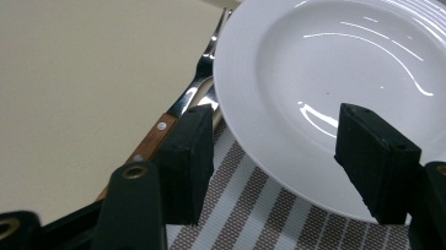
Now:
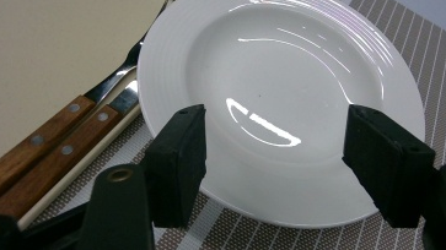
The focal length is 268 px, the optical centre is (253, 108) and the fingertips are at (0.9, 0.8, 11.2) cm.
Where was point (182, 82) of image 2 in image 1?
[256, 89]
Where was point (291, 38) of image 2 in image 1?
[356, 30]
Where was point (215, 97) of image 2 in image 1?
[286, 98]
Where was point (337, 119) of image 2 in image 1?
[412, 111]
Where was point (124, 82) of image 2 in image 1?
[199, 96]
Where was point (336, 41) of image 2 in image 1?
[403, 29]
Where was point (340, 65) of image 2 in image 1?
[411, 54]
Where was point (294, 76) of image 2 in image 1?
[361, 70]
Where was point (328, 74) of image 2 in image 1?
[397, 64]
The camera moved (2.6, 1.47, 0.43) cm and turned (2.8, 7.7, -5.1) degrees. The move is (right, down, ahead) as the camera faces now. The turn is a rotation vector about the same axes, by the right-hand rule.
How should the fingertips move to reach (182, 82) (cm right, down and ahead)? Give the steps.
In image 1: (256, 89)
Lens distortion: small
Without the rotation = (256, 89) rotated by (-2.8, -7.7, 5.1) degrees = (221, 101)
Parallax in x = 221 - 182 = 39 px
Pixels from centre = 221 - 253 = -32 px
Depth = (focal length * move right - pixels from centre * move ahead) / parallax = (268 * 2.6 - (-32) * 0.43) / 39 = (696.8 - (-13.76)) / 39 = 710.56 / 39 = 18.2 cm
Right of the camera = (x - centre x) * depth / focal length = (182 - 253) * 18.2 / 268 = -4.8 cm
Down from the camera = (y - centre y) * depth / focal length = (82 - 108) * 18.2 / 268 = -1.8 cm
From the fingertips = (right, down, depth) - fingertips = (-4.8, -1.8, 18.2) - (0.9, 0.8, 11.2) = (-5.7, -2.6, 7.0) cm
Between the fingers? no
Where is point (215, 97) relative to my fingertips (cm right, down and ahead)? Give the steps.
In image 1: (286, 98)
Lens distortion: small
Without the rotation = (286, 98) rotated by (-2.8, -7.7, 5.1) degrees = (250, 112)
Parallax in x = 250 - 215 = 35 px
Pixels from centre = 250 - 253 = -3 px
Depth = (focal length * move right - pixels from centre * move ahead) / parallax = (268 * 2.6 - (-3) * 0.43) / 35 = (696.8 - (-1.29)) / 35 = 698.09 / 35 = 19.9 cm
Right of the camera = (x - centre x) * depth / focal length = (215 - 253) * 19.9 / 268 = -2.8 cm
Down from the camera = (y - centre y) * depth / focal length = (97 - 108) * 19.9 / 268 = -0.8 cm
From the fingertips = (right, down, depth) - fingertips = (-2.8, -0.8, 19.9) - (0.9, 0.8, 11.2) = (-3.7, -1.6, 8.7) cm
Between the fingers? no
